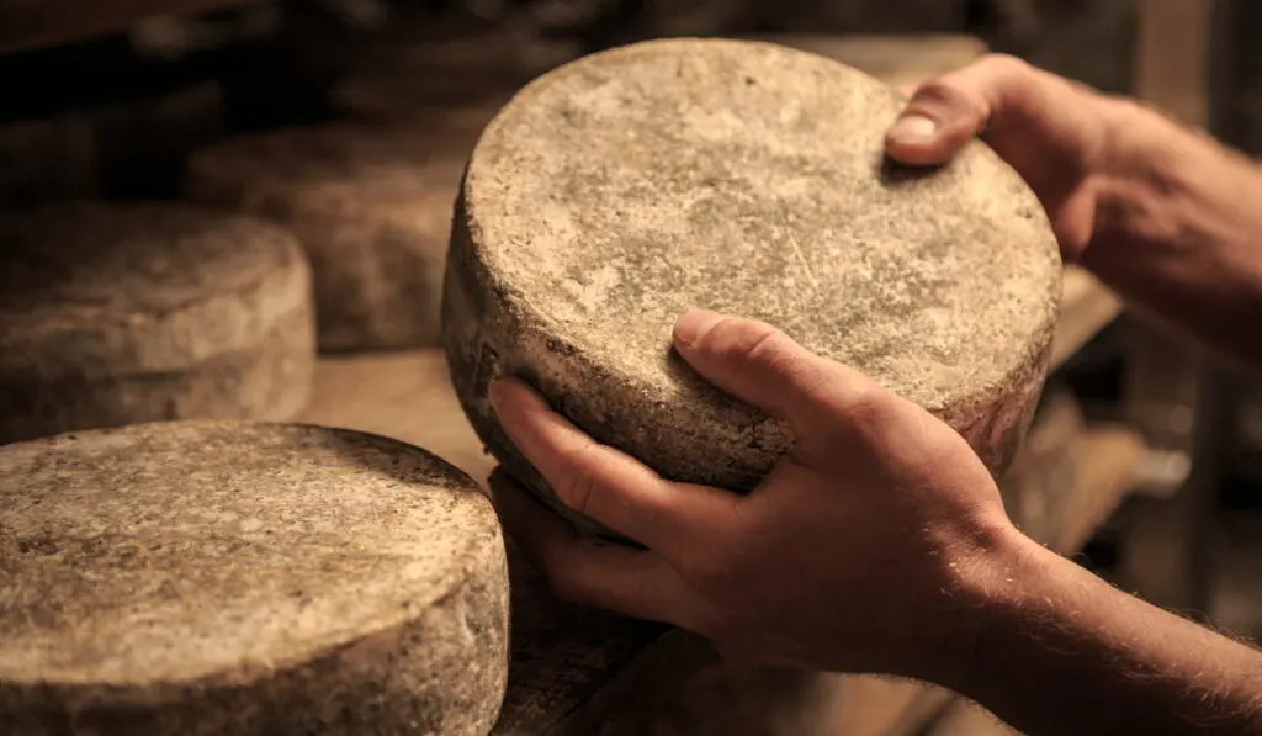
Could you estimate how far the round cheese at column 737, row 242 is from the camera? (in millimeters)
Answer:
762 millimeters.
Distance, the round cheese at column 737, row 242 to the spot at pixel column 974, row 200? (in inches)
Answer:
3.8 inches.
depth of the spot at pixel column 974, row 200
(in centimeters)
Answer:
80.2 centimeters.
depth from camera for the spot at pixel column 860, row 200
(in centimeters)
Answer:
78.9 centimeters.
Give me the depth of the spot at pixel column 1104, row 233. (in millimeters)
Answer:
984 millimeters.
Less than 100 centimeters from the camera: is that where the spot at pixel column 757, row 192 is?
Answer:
Yes.
